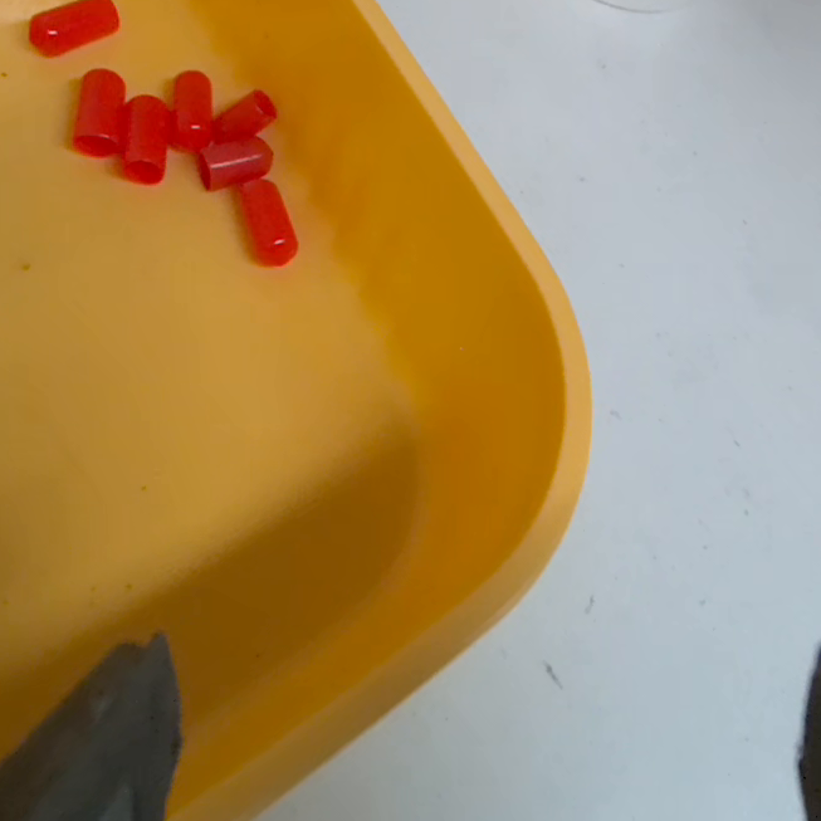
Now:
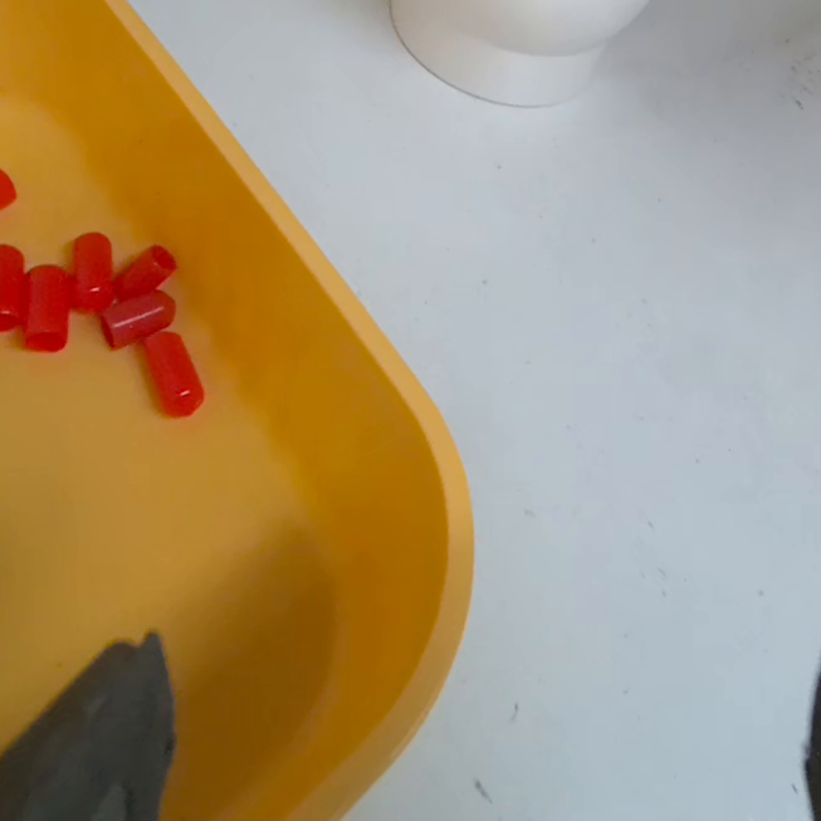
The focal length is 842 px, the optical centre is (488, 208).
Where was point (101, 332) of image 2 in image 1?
[198, 171]
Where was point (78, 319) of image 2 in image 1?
[176, 156]
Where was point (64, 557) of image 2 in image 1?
[152, 385]
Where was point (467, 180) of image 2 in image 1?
[570, 75]
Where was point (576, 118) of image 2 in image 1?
[685, 28]
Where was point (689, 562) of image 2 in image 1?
[774, 486]
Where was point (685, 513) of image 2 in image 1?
[773, 437]
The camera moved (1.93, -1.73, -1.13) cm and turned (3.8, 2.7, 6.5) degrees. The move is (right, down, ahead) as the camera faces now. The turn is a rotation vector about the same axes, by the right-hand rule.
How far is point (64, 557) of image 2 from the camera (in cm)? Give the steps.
Match in image 1: (152, 385)
Lens distortion: small, but non-square pixels can throw off triangulation
Depth by eye ≈ 20.2 cm
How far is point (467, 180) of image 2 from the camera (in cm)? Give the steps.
Match in image 1: (570, 75)
Lens distortion: small, but non-square pixels can throw off triangulation
Depth by eye ≈ 32.3 cm
